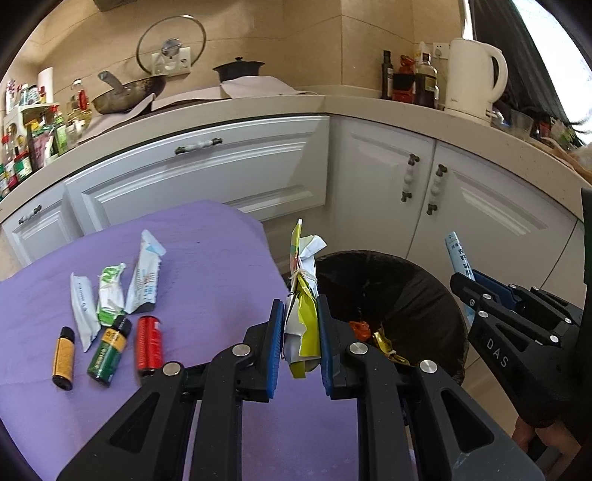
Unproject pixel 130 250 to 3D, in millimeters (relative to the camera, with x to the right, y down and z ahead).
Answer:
(-237, 13, 266)

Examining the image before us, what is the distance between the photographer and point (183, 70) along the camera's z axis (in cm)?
73.7

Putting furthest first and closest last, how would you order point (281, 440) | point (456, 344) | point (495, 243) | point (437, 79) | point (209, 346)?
point (437, 79) → point (495, 243) → point (456, 344) → point (209, 346) → point (281, 440)

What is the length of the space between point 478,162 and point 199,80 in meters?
1.140

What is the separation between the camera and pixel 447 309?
27.5 centimetres

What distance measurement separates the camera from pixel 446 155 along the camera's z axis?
0.377 meters

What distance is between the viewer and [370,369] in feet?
0.212

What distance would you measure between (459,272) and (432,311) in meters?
0.182

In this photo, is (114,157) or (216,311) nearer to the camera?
(216,311)

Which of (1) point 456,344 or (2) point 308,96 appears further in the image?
(2) point 308,96

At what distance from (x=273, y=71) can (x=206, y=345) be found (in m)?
1.265

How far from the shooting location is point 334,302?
1.284 ft

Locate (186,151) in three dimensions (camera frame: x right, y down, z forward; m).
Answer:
(-0.257, -0.212, 0.467)

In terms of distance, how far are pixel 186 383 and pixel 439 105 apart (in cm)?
96.6

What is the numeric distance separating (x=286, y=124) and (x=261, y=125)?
0.238 feet

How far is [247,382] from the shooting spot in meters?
0.065

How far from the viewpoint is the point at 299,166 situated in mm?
670

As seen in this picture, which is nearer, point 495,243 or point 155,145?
point 495,243

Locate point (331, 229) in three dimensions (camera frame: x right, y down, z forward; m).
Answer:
(0.135, -0.043, 0.868)

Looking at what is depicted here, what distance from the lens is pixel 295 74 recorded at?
0.907 meters

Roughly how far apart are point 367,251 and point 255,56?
113.2 centimetres

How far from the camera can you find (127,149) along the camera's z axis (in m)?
0.428

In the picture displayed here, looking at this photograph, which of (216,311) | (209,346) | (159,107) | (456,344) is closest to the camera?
(209,346)
